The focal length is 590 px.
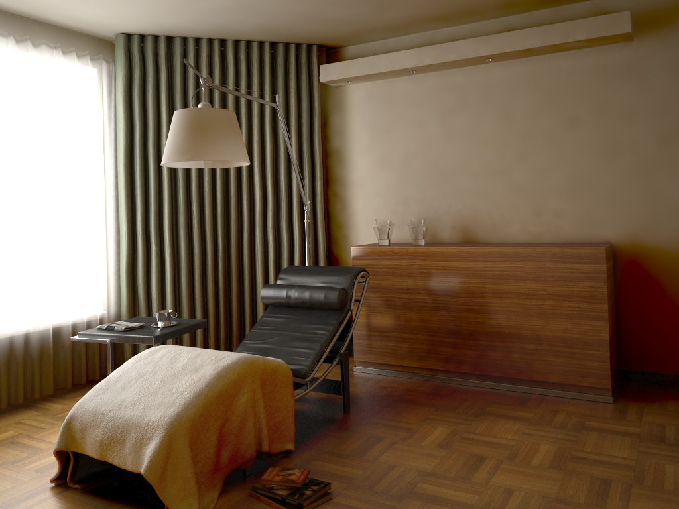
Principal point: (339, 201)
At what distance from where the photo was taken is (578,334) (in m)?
3.44

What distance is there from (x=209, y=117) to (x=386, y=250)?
1702 mm

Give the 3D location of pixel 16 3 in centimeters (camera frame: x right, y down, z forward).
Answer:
(-197, -121, 356)

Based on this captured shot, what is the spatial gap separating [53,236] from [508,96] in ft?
10.5

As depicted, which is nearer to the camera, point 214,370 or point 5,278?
point 214,370

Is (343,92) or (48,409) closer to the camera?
(48,409)

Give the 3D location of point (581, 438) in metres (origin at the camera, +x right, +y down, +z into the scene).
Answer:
(1.19, 1.16, 2.87)

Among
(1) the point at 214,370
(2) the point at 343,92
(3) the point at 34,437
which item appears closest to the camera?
(1) the point at 214,370

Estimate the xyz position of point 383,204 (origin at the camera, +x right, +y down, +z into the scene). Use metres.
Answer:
(0.34, 0.02, 4.56)

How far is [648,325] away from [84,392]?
365cm

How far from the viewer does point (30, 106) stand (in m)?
3.69

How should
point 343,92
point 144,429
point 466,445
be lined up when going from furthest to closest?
point 343,92 → point 466,445 → point 144,429

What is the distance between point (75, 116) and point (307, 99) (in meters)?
1.67

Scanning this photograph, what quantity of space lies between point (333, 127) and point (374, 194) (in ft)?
2.17

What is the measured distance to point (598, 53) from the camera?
3794mm

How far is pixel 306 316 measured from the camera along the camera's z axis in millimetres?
3504

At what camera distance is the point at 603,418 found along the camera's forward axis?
10.3 feet

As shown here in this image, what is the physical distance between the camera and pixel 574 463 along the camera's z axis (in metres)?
2.59

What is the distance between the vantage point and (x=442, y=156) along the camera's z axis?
4316 mm

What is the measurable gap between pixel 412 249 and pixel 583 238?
112 cm

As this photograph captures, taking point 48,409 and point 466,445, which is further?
point 48,409

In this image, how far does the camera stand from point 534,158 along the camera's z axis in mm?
3989

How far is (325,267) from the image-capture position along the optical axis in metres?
3.73
